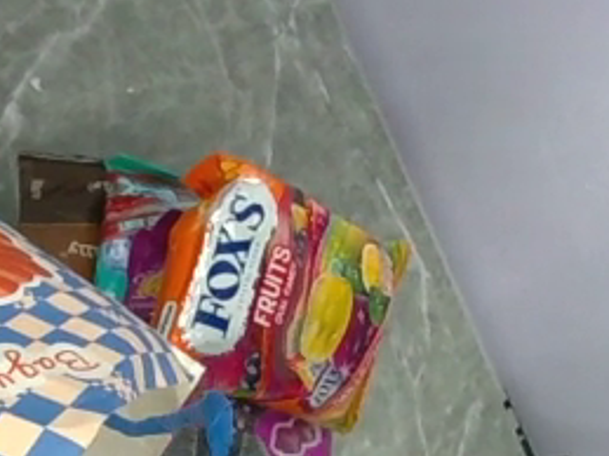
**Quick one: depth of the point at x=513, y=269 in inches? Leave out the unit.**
34.7

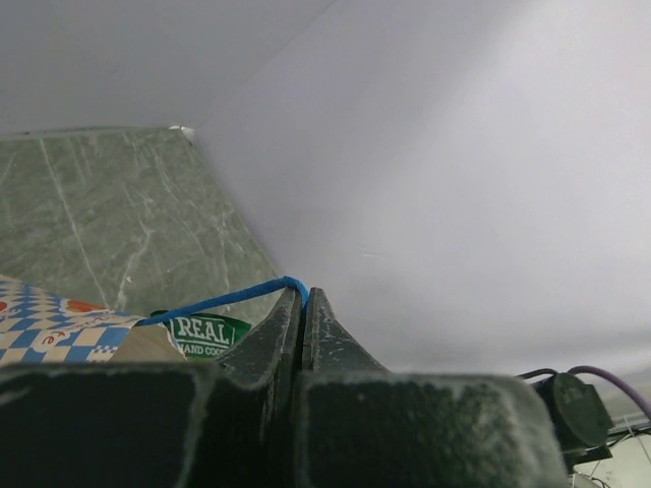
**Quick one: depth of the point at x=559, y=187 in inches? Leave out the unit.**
28.6

